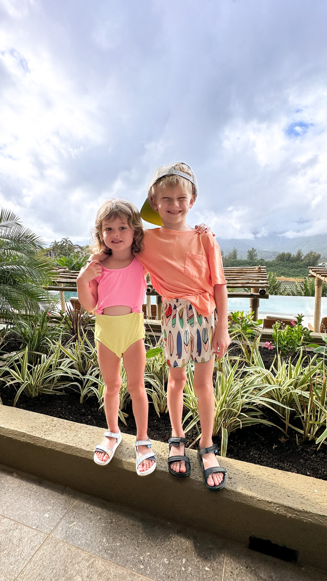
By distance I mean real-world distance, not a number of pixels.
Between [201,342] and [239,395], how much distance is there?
0.48 metres

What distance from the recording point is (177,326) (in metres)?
1.09

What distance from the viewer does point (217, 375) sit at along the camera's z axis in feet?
4.94

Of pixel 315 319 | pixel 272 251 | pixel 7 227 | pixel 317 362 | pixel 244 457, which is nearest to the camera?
pixel 244 457

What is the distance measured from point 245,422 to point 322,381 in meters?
0.43

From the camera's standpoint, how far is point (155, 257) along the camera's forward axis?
1094mm

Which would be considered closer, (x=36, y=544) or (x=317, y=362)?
(x=36, y=544)

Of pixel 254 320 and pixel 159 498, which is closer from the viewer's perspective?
pixel 159 498

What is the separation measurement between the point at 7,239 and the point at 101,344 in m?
1.98

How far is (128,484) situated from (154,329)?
5.44ft

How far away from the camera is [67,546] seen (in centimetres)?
100

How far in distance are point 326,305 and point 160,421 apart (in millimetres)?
8067

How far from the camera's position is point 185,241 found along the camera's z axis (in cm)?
106

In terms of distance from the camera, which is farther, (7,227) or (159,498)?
(7,227)

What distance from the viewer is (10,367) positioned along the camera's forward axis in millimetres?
2040

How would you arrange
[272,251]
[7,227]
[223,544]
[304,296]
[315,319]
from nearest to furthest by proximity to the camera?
1. [223,544]
2. [7,227]
3. [315,319]
4. [304,296]
5. [272,251]

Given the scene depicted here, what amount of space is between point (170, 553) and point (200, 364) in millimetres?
638

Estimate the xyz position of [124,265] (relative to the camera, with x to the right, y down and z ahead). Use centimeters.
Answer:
(-15, -10, 112)

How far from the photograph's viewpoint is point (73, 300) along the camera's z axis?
363 centimetres

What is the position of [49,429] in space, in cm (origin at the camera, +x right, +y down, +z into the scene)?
(-53, 64, 132)

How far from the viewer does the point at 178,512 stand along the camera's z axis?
108 cm

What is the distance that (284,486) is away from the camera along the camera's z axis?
0.99 metres

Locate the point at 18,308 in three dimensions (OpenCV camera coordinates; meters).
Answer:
(-1.16, 0.15, 2.31)
